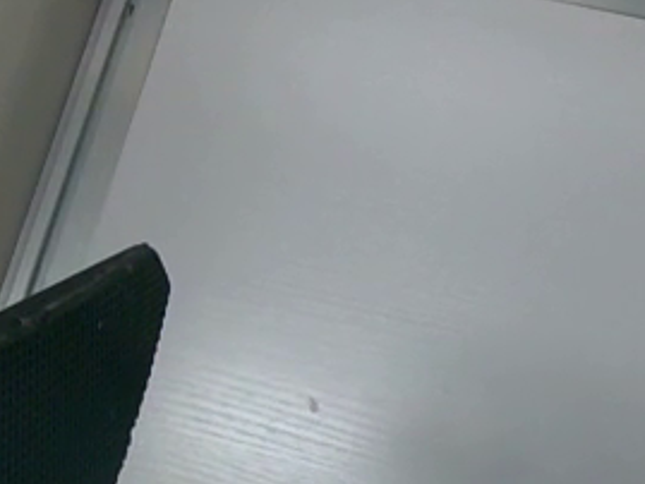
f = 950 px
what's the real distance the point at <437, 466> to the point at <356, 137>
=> 20.3 centimeters
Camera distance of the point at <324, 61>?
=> Looks like 60.5 centimeters.
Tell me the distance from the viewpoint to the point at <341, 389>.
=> Looks like 56.0 centimeters.
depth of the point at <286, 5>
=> I'd say 61.6 centimeters.
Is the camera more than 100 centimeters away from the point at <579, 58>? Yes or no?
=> no
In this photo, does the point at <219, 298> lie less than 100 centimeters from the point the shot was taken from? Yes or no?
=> yes
